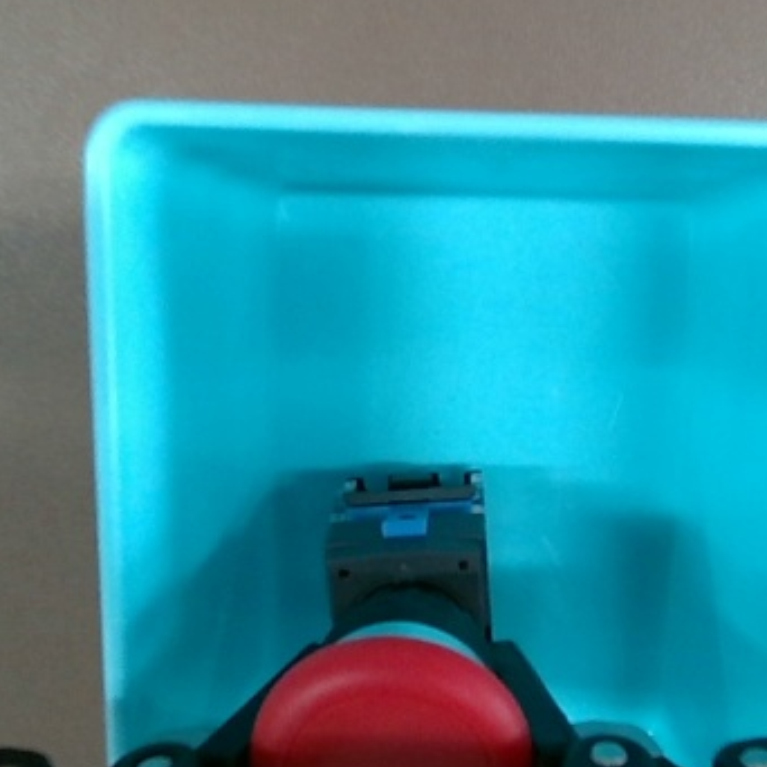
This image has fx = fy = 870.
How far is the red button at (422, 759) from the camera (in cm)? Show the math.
True span ≈ 3.8 cm
Edge pixels: (250, 759), (532, 759)
Span in pixels = 532 − 250 = 282 px
Distance from the camera = focal length × true span / span in pixels = 870 × 3.8 / 282 = 11.7 cm
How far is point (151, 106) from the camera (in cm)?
11.5
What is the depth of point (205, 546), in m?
0.16
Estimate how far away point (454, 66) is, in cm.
18.1
